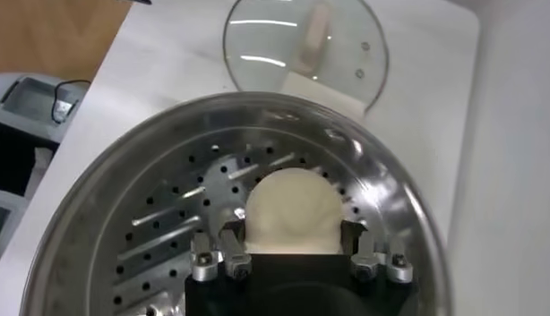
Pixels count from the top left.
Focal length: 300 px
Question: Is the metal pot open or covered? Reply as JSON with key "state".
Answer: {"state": "open"}

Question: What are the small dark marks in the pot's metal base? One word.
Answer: Holes

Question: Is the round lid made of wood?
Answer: No, it's clear glass.

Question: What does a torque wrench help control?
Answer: How tightly a fastener is turned.

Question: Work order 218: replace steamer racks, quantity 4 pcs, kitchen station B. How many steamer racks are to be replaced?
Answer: The work order calls for 4 pcs.

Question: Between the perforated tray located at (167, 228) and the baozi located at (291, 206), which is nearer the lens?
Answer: baozi

